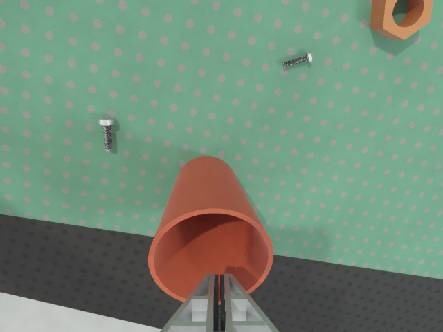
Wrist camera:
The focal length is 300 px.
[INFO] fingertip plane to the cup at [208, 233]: 84 millimeters
